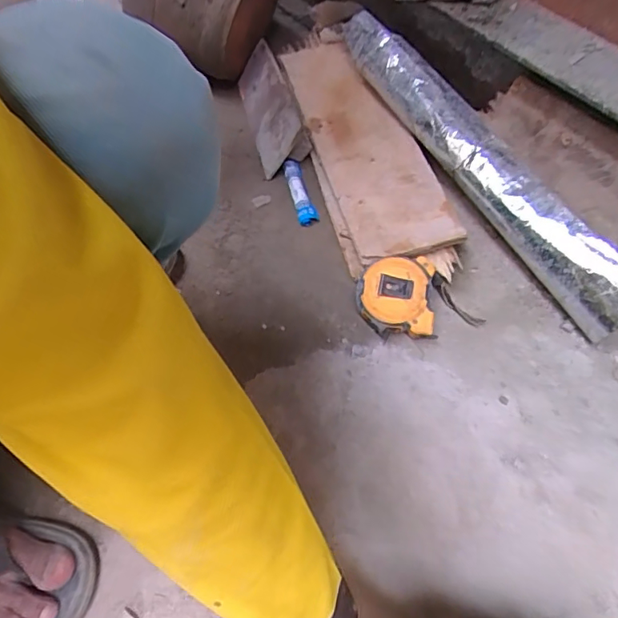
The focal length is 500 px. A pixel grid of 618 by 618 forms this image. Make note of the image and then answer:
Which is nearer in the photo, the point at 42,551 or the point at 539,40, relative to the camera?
the point at 42,551

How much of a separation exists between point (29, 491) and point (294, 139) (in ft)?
1.537

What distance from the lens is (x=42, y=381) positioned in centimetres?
16.9

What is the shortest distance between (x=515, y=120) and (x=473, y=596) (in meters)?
0.499

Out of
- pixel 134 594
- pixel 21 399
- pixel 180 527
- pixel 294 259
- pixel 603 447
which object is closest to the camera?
pixel 21 399

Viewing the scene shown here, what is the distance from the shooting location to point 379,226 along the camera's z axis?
1.850 ft

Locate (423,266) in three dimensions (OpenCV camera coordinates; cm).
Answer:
(11.6, -4.3, 50.7)

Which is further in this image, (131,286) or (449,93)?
(449,93)

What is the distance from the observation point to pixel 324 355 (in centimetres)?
51.7

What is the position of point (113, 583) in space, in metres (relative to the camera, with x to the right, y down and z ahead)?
(-0.165, 0.232, 0.422)

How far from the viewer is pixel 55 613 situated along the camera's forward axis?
0.401 meters

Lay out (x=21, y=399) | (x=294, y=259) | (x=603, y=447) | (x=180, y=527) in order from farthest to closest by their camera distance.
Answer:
(x=294, y=259) → (x=603, y=447) → (x=180, y=527) → (x=21, y=399)

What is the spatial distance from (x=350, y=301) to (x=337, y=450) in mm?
160

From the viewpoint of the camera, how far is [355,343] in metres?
0.521

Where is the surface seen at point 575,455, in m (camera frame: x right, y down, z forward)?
(0.248, 0.135, 0.463)

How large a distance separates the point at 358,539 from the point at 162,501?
286mm

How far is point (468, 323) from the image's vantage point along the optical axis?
0.533 m

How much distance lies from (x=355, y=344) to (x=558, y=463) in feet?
0.716

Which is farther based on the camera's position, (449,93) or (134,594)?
(449,93)

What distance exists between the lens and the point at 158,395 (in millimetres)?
183

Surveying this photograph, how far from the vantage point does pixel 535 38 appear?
543mm

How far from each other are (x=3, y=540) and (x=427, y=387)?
1.294ft

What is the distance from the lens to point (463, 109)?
59.7 cm
